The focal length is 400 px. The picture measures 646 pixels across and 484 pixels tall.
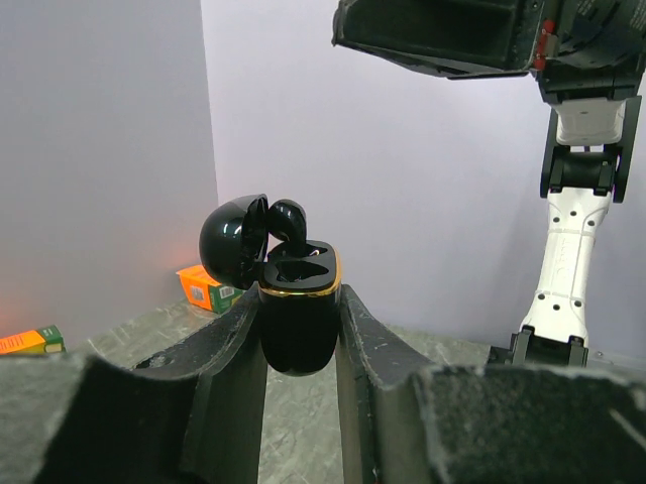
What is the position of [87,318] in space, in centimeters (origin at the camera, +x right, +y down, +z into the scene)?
(-46.8, 14.7, 78.1)

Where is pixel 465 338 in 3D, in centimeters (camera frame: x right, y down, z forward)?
(28.5, 18.6, 77.9)

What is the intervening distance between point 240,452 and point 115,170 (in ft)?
2.70

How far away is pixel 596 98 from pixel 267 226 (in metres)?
0.33

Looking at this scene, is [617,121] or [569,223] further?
[569,223]

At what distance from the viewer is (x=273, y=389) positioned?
607 millimetres

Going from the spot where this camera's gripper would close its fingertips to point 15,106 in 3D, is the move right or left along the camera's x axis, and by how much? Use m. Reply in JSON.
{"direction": "left", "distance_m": 0.484}

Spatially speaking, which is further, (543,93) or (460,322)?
(460,322)

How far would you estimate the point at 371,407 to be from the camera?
47mm

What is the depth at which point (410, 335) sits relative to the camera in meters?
0.76

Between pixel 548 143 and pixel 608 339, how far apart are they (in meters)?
0.40

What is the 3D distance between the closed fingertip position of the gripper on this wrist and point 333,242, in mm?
727

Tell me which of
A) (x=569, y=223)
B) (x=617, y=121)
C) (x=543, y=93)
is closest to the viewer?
(x=543, y=93)

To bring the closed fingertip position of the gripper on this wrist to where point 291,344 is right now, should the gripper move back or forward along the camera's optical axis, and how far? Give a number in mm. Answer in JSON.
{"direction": "back", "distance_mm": 30}

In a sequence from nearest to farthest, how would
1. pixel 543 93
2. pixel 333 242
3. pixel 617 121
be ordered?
1. pixel 543 93
2. pixel 617 121
3. pixel 333 242

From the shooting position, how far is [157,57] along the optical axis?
2.695 feet

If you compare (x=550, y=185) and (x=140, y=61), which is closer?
(x=550, y=185)

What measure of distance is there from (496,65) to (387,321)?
73.3 centimetres

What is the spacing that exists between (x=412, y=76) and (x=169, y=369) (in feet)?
2.41

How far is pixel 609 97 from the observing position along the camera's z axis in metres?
0.32

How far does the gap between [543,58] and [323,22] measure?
685mm

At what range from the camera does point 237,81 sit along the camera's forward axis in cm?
89.3

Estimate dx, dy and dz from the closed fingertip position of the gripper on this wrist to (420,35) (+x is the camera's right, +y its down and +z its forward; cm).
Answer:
(4.7, -10.4, 1.3)

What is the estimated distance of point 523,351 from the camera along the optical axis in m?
0.42

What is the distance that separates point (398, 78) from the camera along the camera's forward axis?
28.12 inches

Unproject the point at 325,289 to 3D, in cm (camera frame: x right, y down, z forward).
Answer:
(0.1, 1.3, 11.6)

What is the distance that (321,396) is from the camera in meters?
0.59
